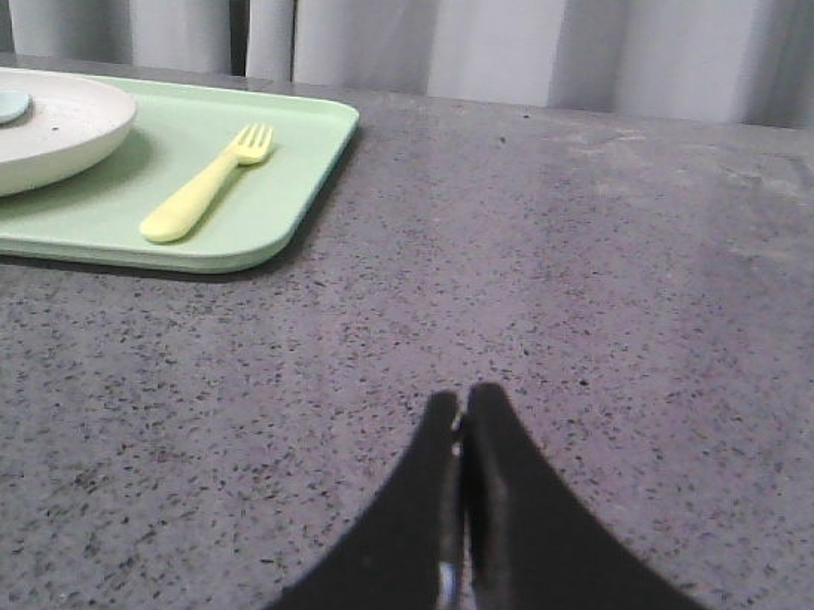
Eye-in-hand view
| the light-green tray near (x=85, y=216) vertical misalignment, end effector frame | down by 45 millimeters |
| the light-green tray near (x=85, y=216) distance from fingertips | 314 millimeters |
